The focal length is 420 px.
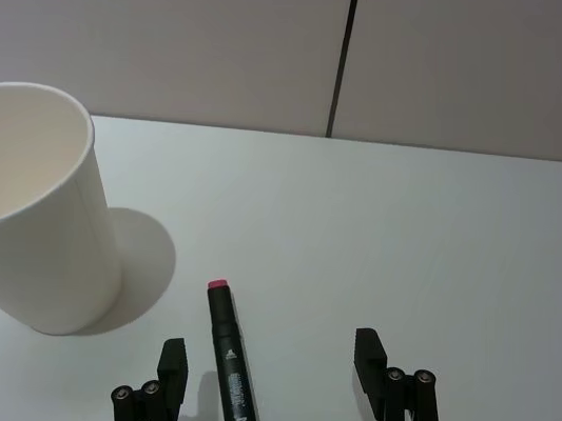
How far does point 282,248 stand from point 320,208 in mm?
47

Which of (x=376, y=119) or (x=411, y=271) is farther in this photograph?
(x=376, y=119)

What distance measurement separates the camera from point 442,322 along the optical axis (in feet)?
0.860

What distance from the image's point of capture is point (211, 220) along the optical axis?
301 mm

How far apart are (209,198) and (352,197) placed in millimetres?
110

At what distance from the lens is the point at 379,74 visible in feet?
1.016

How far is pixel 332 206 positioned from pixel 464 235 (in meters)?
0.097

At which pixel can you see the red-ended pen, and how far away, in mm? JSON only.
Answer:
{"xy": [232, 364], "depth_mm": 215}

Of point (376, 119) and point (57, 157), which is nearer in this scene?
point (57, 157)

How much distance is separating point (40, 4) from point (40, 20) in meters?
0.012

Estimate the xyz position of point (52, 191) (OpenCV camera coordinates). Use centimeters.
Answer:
(-8.7, -0.7, 15.4)

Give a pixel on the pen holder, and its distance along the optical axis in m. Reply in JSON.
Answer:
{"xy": [16, 213], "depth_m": 0.146}

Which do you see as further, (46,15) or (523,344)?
(46,15)

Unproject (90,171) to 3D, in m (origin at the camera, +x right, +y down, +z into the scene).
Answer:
(-0.081, -0.017, 0.173)

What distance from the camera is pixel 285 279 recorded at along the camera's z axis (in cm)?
27.5

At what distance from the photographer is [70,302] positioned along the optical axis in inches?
8.32

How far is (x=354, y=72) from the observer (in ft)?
1.017

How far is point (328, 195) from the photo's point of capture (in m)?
0.323

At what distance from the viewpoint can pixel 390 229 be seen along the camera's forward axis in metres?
0.306
